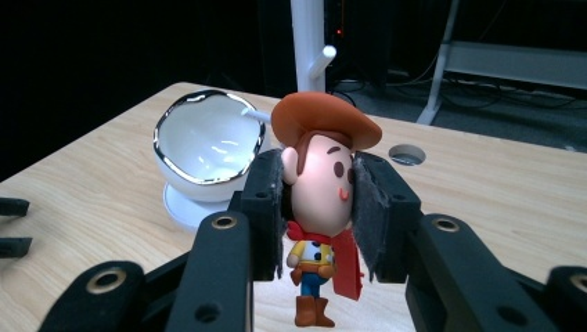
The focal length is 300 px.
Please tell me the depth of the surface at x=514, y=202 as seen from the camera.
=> 0.338 meters.
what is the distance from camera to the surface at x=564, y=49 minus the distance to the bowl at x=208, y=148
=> 0.855 meters.
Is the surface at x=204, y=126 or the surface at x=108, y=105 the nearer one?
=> The surface at x=204, y=126.
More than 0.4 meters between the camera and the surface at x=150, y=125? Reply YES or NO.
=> YES.
